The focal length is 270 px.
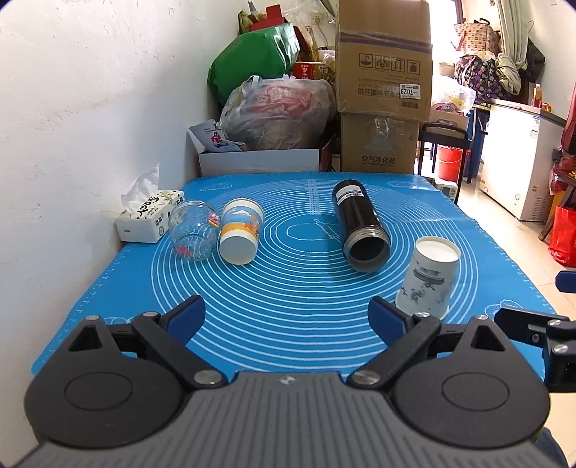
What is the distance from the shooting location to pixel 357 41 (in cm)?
53.1

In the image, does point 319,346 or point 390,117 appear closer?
point 319,346

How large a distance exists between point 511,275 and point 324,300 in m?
0.298

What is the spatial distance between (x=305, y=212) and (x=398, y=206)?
199 mm

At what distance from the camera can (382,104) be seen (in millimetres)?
609

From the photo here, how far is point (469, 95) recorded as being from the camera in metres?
0.681

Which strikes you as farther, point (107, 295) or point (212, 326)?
point (107, 295)

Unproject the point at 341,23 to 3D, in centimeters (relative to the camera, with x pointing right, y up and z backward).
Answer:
(13.1, 53.1, -51.1)

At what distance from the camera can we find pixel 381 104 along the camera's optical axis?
60.9 centimetres

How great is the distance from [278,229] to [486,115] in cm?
238.1

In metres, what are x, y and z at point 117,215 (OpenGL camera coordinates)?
(-0.315, 0.037, -0.421)

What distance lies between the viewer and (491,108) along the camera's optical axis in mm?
1566

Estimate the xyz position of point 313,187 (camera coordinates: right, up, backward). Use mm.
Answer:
(57, 115, -631)

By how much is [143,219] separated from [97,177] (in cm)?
11.3

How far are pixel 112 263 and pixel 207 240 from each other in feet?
0.605

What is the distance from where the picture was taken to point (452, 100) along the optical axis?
71.5cm

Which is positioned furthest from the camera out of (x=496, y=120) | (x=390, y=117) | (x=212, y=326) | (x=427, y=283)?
(x=496, y=120)

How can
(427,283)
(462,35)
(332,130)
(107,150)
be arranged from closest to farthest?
1. (427,283)
2. (107,150)
3. (332,130)
4. (462,35)

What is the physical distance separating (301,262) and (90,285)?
1.115ft

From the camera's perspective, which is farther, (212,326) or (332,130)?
(332,130)

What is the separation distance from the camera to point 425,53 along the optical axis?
0.511 metres

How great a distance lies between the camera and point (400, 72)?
0.554 metres

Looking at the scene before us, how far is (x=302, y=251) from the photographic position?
394 millimetres
